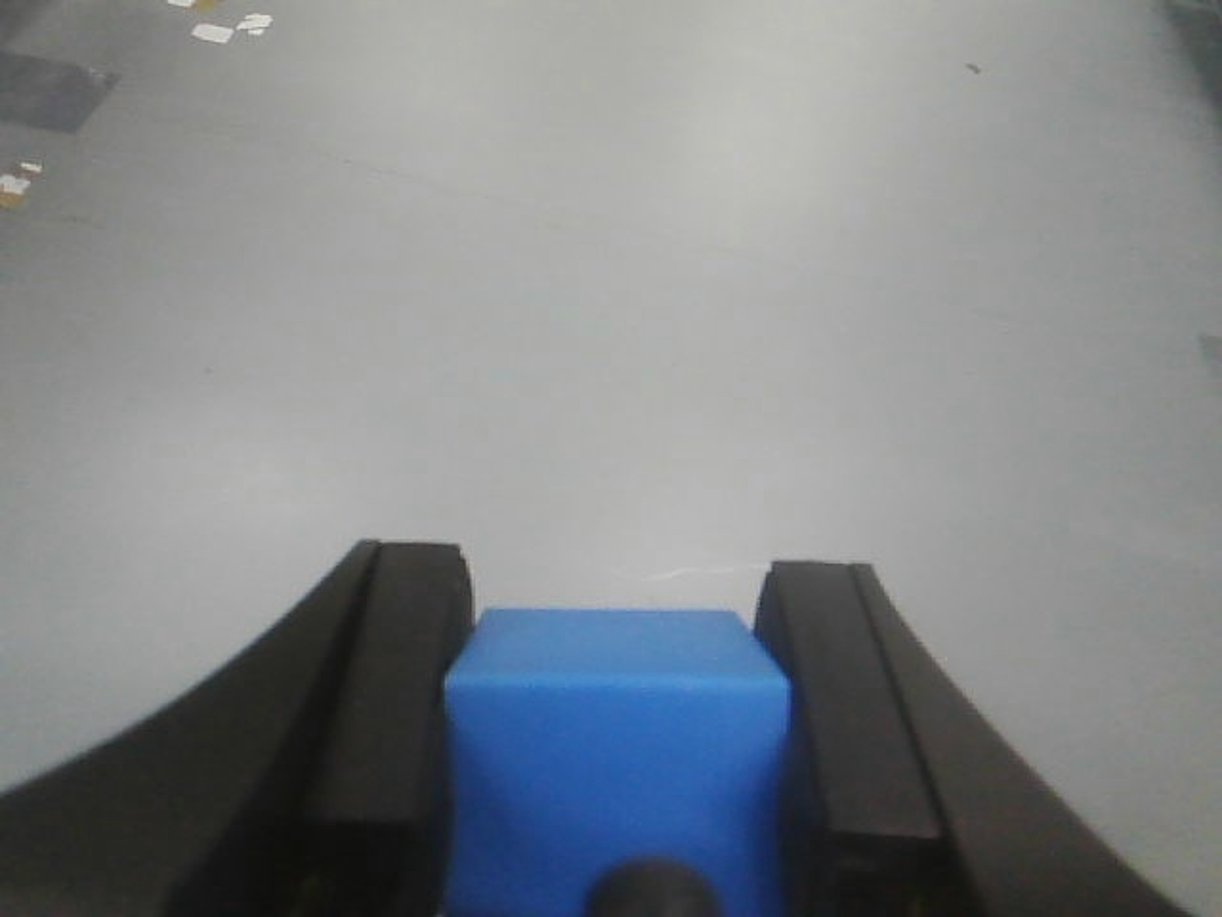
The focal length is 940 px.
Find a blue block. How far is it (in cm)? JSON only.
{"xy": [615, 767], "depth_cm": 9.4}
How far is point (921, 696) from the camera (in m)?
0.093
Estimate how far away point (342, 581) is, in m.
0.107
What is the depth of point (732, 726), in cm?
9.3
